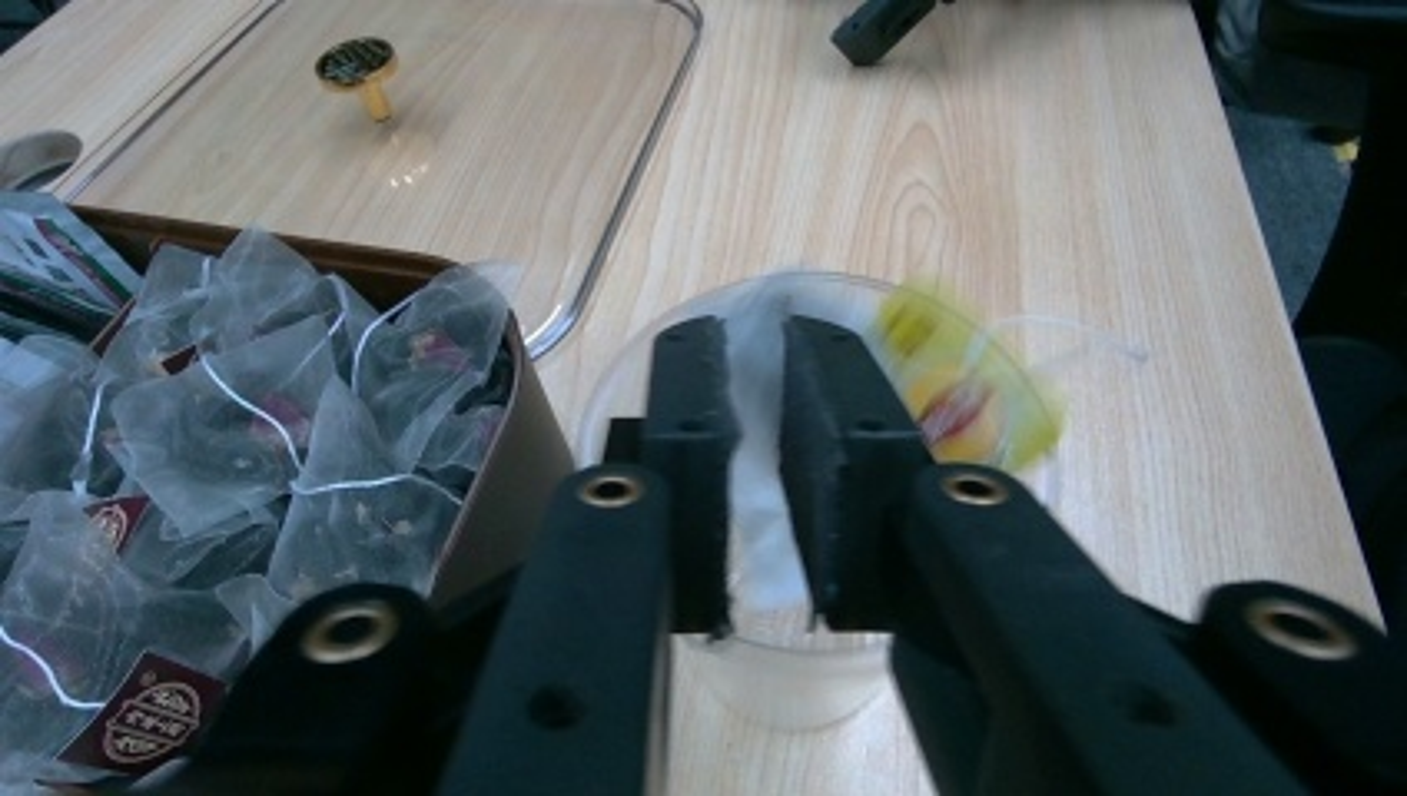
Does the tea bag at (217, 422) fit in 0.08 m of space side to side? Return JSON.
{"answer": true}
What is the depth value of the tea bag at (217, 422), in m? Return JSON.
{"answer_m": 0.156}
